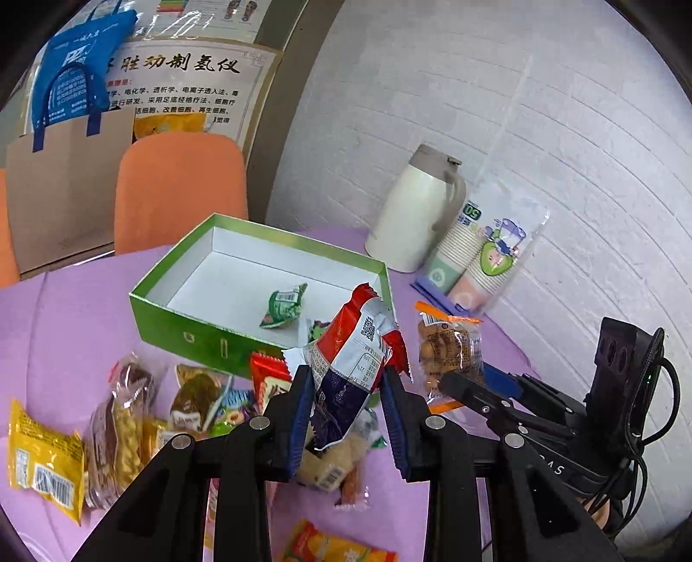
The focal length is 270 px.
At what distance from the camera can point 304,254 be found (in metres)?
0.395

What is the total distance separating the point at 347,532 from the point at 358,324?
199mm

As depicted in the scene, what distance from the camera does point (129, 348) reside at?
0.218 metres

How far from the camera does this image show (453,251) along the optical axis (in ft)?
1.493

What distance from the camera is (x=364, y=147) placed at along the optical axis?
648 millimetres

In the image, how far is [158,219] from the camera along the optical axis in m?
0.501

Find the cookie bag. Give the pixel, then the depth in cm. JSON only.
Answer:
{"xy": [448, 346], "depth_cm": 18.1}

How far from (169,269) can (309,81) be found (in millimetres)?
924

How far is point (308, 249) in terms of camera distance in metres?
0.390

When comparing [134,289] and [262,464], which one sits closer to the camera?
[262,464]

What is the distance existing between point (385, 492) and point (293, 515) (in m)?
0.090

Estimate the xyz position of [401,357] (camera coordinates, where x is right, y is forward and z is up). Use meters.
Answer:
(0.024, 0.115, -0.024)

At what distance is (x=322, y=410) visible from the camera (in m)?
0.104

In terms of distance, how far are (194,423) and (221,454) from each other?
0.139 meters

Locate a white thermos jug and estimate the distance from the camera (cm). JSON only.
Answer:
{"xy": [415, 216], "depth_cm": 46.9}

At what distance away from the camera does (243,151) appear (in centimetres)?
86.0

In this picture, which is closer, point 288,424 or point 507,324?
point 288,424

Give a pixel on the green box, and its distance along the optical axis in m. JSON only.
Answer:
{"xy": [182, 333], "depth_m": 0.217}

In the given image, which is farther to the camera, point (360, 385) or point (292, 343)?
point (292, 343)

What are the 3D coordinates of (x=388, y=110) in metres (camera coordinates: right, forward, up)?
(0.107, 0.560, 0.510)
